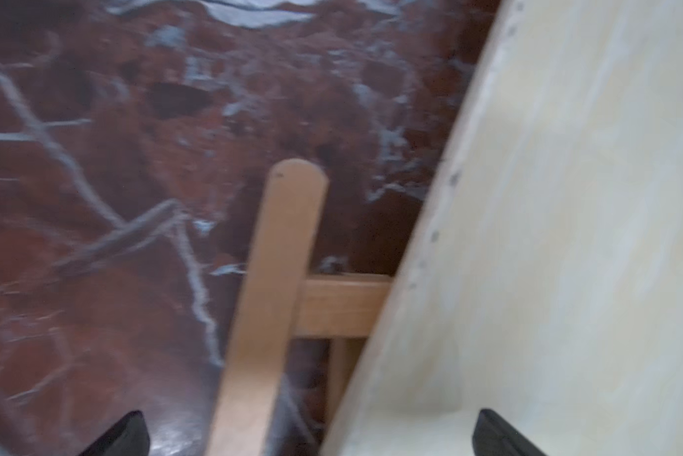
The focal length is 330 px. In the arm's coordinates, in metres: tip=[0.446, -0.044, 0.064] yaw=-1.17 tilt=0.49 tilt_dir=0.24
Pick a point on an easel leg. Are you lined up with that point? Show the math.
Easel leg: at (264, 329)
Going straight down, the gripper lands at: (300, 364)
Offset right in the picture ≈ -0.013 m
Offset up in the picture ≈ 0.024 m
Picture right, in the arm's axes = (cos(yaw), sin(yaw)) = (cos(-1.17), sin(-1.17)) = (0.390, -0.921)
Picture up, in the arm's axes = (-sin(yaw), cos(yaw)) = (0.921, 0.390)
Move = offset right × picture right + offset up × picture up = -0.013 × (0.390, -0.921) + 0.024 × (0.921, 0.390) = (0.017, 0.021) m
New position = tip + move = (0.446, -0.044) + (0.017, 0.021) = (0.463, -0.023) m
Distance to move = √(0.017² + 0.021²) = 0.027 m
Lined up (within 0.02 m)? 0.027 ≥ 0.02, so no
